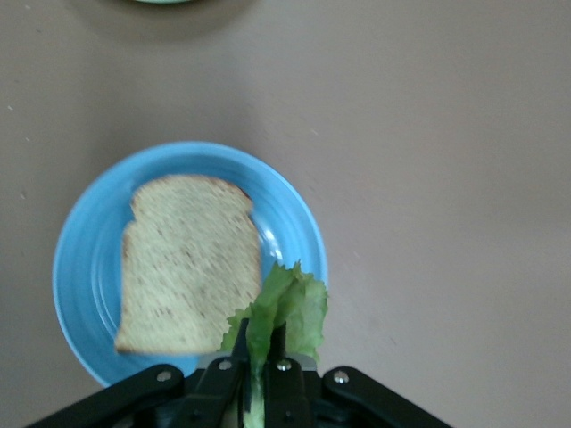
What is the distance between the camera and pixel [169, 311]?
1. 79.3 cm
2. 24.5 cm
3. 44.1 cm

2

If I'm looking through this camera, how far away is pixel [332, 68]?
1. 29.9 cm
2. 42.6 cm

1

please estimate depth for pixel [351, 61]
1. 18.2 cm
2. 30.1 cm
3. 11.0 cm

2

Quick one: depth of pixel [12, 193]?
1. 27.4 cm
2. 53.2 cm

1

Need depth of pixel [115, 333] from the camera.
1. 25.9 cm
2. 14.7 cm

1

